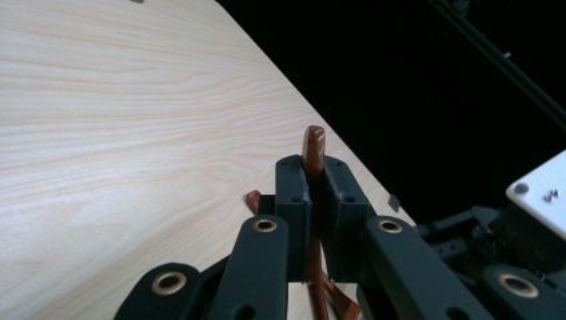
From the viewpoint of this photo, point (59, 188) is 0.154 meters away.
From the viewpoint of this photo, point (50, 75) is 0.197 meters away.
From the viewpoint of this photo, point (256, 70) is 0.469 meters away.
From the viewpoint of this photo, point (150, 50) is 0.300 meters away.
